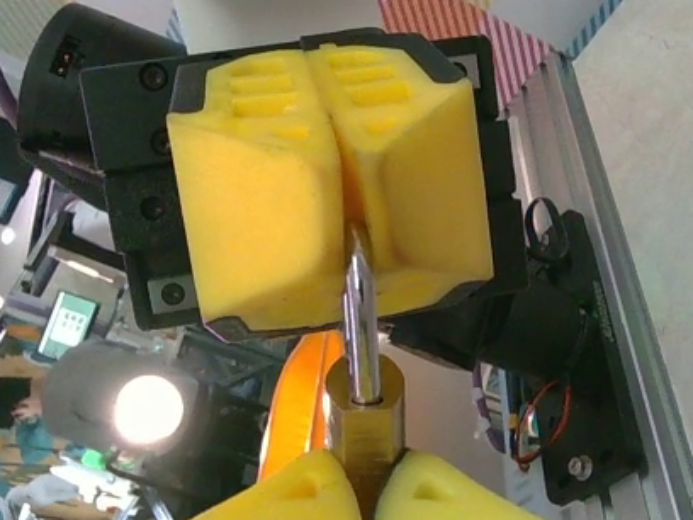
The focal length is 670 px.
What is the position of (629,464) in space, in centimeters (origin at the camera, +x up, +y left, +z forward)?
(-10.5, -14.6, 34.3)

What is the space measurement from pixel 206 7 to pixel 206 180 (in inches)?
2.94

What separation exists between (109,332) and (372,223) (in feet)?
12.062

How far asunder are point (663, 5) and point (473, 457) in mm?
360

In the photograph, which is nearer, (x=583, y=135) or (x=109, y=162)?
(x=109, y=162)

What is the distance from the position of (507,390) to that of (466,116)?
40.4 cm

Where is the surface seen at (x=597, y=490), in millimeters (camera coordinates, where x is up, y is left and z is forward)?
(-125, -136, 362)

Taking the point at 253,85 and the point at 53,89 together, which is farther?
the point at 53,89

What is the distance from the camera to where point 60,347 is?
3.486 m

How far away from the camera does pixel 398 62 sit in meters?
0.122

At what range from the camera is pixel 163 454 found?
1.334m

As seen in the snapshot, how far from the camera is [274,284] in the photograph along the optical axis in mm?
94

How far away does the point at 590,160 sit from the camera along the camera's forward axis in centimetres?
49.2

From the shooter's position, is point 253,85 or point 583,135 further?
point 583,135

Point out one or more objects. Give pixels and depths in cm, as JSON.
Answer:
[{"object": "brass padlock", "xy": [364, 427], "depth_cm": 8.5}, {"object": "thin silver shackle", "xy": [359, 316], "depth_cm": 8.4}]

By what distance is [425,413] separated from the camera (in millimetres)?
600

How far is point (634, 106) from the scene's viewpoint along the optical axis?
1.524ft

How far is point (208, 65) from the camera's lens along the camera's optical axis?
13.2 cm
